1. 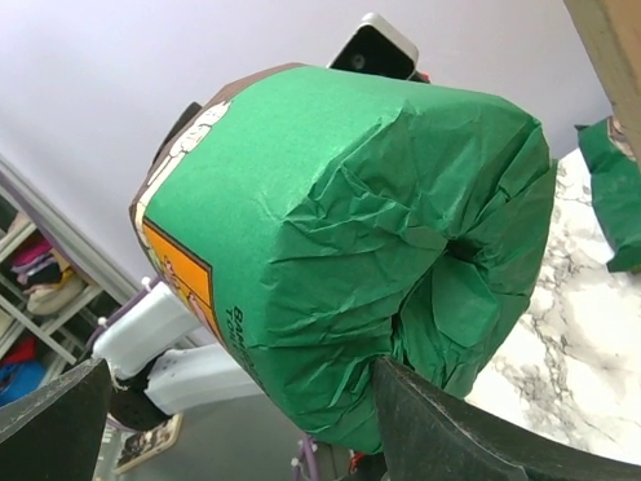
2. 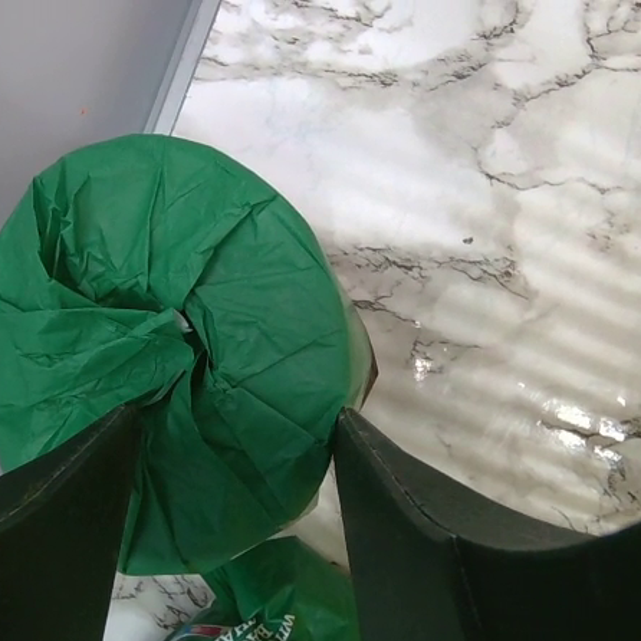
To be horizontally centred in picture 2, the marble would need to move left.
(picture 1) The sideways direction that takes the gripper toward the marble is right.
